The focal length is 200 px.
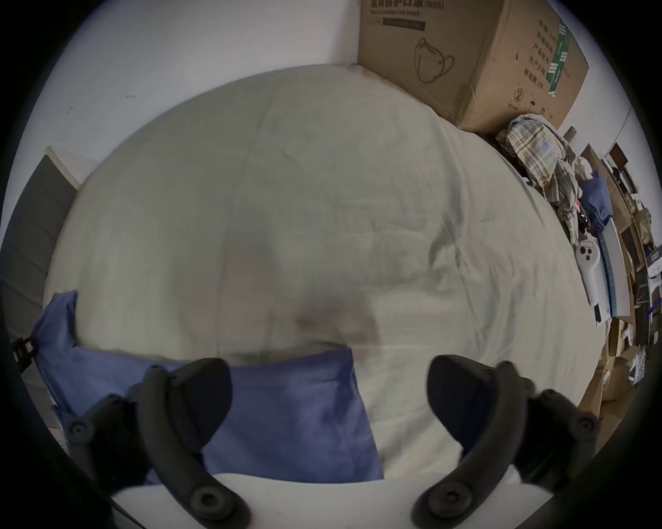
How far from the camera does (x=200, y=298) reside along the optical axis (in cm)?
14.8

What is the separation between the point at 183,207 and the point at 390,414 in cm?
29.8

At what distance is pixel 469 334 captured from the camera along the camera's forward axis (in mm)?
139

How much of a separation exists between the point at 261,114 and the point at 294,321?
0.348 metres

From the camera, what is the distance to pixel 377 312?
14.7cm

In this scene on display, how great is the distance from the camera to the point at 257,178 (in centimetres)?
20.0

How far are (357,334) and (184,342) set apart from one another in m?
0.150

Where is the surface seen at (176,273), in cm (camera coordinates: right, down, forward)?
(-15.3, 0.9, 15.6)

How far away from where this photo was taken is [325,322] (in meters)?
0.144

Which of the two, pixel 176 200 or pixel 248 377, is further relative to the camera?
pixel 176 200

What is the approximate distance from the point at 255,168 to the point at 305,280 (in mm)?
155

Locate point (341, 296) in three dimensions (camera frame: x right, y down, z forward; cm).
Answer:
(0.8, 2.4, 15.2)

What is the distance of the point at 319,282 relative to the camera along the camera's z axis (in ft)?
0.509

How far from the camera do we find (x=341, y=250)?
0.166 meters

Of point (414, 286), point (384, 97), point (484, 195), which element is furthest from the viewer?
point (384, 97)

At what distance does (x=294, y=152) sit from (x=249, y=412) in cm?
27.4

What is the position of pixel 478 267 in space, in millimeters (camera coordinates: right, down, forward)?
(149, 2, 163)

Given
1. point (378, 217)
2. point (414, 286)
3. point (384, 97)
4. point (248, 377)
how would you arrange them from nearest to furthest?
1. point (248, 377)
2. point (414, 286)
3. point (378, 217)
4. point (384, 97)

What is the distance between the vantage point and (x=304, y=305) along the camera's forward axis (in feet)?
0.487

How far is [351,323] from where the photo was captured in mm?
144

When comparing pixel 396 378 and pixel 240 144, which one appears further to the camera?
pixel 240 144

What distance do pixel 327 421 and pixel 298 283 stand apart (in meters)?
0.110

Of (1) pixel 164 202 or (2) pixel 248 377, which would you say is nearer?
(2) pixel 248 377
